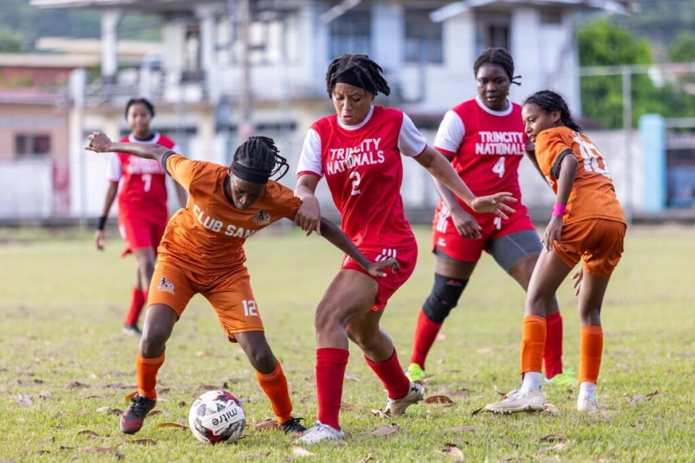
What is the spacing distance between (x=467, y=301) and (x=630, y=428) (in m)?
15.3

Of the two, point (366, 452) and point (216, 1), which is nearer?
point (366, 452)

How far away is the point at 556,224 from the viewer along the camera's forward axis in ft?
37.9

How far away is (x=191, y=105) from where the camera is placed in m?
69.5

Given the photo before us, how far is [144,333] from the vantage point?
1122 cm

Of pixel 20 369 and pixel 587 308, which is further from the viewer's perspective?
pixel 20 369

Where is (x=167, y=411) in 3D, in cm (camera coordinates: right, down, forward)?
(-108, 108, 1239)

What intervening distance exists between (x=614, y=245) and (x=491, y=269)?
23.6m

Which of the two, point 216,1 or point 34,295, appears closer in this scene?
point 34,295

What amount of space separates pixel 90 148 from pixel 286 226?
4438 centimetres

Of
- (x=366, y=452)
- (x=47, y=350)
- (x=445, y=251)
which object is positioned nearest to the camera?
(x=366, y=452)

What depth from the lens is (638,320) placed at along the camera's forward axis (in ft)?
70.0

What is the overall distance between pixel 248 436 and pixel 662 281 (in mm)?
18701

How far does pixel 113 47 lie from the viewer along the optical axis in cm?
7631

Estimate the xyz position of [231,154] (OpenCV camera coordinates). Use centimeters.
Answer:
(-332, -219, 5887)

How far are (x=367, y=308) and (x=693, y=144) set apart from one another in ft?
145

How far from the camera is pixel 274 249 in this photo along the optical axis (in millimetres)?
45125

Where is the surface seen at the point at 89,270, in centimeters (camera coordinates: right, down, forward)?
(-453, 68, 3619)

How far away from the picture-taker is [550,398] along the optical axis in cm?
1317

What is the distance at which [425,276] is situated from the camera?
33.0 m

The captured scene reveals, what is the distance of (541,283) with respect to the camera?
40.4ft

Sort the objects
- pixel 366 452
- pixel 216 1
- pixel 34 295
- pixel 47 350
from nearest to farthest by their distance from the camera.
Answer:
pixel 366 452, pixel 47 350, pixel 34 295, pixel 216 1

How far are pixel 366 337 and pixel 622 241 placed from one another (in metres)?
1.71
